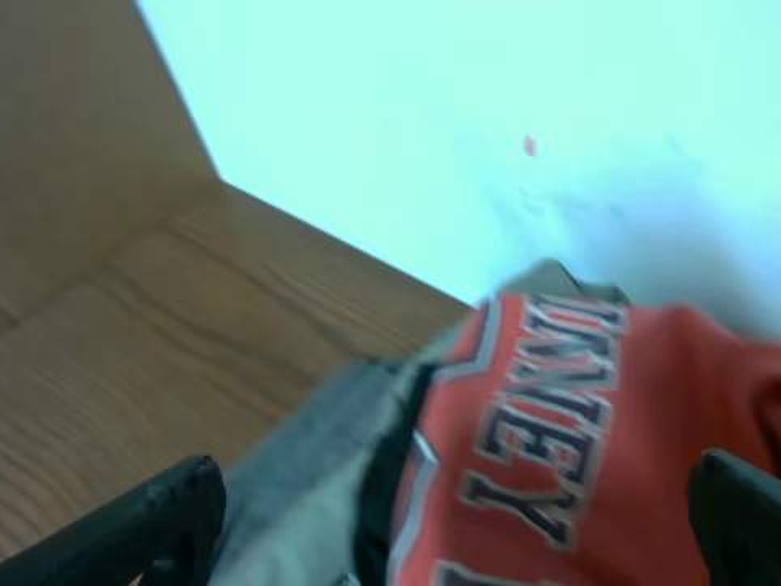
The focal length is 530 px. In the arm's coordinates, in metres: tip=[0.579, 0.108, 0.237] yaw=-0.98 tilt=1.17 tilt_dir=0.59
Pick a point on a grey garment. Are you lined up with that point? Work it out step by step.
Grey garment: pixel (285, 544)
Where the gripper would land if lowered straight down: below the picture
Error right in the picture ~ -0.076 m
Error up in the picture ~ 0.033 m
Picture right, in the arm's axes = (cos(yaw), sin(yaw)) = (cos(-0.98), sin(-0.98)) = (0.557, -0.830)
Picture up, in the arm's axes = (-sin(yaw), cos(yaw)) = (0.830, 0.557)
Move = error right * picture right + error up * picture up = -0.076 * (0.557, -0.830) + 0.033 * (0.830, 0.557) = (-0.015, 0.081) m
Goal = tip + move = (0.579, 0.108) + (-0.015, 0.081) = (0.564, 0.189) m
Length of the move = sqrt((-0.015)**2 + 0.081**2) = 0.082 m
Lined up (within 0.02 m)? 0.082 >= 0.02, so no
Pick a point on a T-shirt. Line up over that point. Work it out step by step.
T-shirt: pixel (589, 391)
Where the gripper would land if lowered straight down: below the picture
Error right in the picture ~ 0.058 m
Error up in the picture ~ 0.081 m
Picture right, in the arm's axes = (cos(yaw), sin(yaw)) = (cos(-0.98), sin(-0.98)) = (0.557, -0.830)
Picture up, in the arm's axes = (-sin(yaw), cos(yaw)) = (0.830, 0.557)
Move = error right * picture right + error up * picture up = 0.058 * (0.557, -0.830) + 0.081 * (0.830, 0.557) = (0.100, -0.003) m
Goal = tip + move = (0.579, 0.108) + (0.100, -0.003) = (0.679, 0.105) m
Length of the move = sqrt(0.100**2 + (-0.003)**2) = 0.100 m
Lined up already (within 0.02 m)? 0.100 >= 0.02, so no
